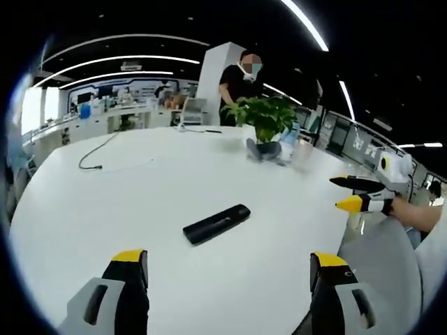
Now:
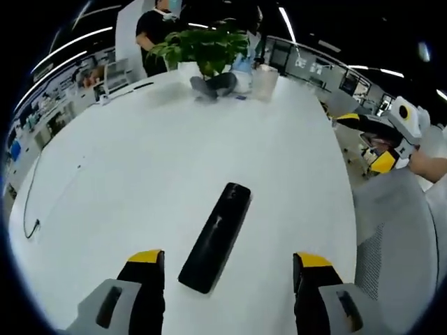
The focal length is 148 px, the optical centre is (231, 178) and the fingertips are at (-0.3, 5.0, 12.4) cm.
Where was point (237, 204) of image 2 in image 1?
[239, 214]
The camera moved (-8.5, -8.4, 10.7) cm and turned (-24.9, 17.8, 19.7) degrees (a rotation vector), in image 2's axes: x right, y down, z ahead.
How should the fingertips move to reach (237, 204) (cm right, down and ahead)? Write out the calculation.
Match in image 1: (239, 214)
Lens distortion: small
With the camera's turn undone = (239, 214) rotated by (24.9, -17.8, -19.7) degrees = (193, 153)
Disparity in y = 153 - 204 = -51 px
Pixels from centre = 153 - 178 = -25 px
Depth = (focal length · move down - pixels from centre · move ahead) / disparity = (148 · (-8.4) - (-25) · 10.7) / (-51) = (-1243.2 - (-267.5)) / (-51) = -975.7 / (-51) = 19.1 cm
Right of the camera = (x - centre x) · depth / focal length = (237 - 231) · 19.1 / 148 = 0.8 cm
Down from the camera = (y - centre y) · depth / focal length = (204 - 178) · 19.1 / 148 = 3.4 cm
From the fingertips = (right, down, depth) - fingertips = (0.8, 3.4, 19.1) - (-0.3, 5.0, 12.4) = (1.1, -1.6, 6.7) cm
Between the fingers? no
